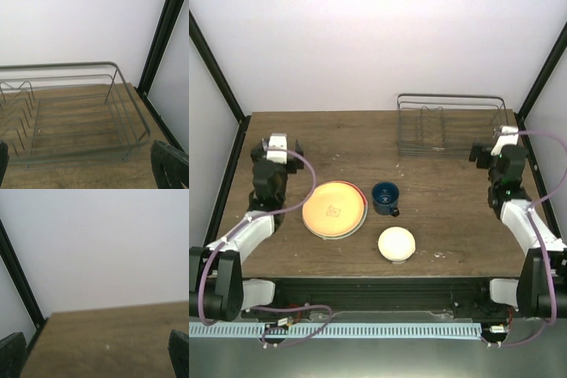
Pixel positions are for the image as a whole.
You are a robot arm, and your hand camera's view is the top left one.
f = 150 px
1. Looking down the gripper's axis, how far ahead of the tips is the dish rack at (x=50, y=65) in mm? Answer in JSON.
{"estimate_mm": 351}
2. Is the dish rack at (x=50, y=65) positioned to the left or right of the gripper in this frame? Answer in JSON.
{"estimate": "left"}
